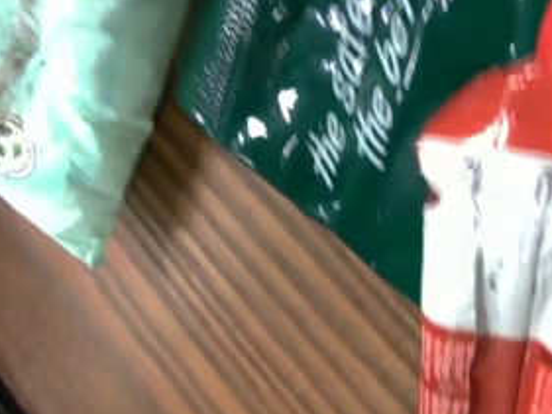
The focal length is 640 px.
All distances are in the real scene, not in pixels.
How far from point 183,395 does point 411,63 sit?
0.127m

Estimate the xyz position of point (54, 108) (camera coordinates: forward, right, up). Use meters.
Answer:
(0.128, -0.039, 0.018)

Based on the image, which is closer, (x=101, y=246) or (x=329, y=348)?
(x=329, y=348)

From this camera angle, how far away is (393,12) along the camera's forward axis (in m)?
0.082

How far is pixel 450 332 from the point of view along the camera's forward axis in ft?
0.259

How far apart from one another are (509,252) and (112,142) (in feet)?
0.279

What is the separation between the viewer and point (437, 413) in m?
0.087

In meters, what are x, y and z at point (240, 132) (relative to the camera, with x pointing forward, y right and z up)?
(0.113, -0.005, 0.013)

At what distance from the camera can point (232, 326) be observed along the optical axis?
0.498 ft

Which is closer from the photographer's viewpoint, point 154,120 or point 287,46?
point 287,46

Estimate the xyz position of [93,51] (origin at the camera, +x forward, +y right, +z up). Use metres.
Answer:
(0.115, -0.029, 0.025)

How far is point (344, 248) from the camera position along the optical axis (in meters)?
0.118

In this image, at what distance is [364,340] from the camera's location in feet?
0.399

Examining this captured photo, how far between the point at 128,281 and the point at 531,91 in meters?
0.134

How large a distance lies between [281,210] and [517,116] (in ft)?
0.215

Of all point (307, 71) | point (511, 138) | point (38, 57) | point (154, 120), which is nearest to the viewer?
point (511, 138)

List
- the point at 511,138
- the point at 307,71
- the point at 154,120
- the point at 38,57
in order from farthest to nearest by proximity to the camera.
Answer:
1. the point at 154,120
2. the point at 38,57
3. the point at 307,71
4. the point at 511,138

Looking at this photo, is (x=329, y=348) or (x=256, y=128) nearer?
(x=256, y=128)

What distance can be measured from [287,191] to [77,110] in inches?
1.69

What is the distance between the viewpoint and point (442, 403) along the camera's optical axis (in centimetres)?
8.5

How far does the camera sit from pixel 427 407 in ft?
0.290

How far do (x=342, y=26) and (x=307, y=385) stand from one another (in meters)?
0.081

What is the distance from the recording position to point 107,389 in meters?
0.211
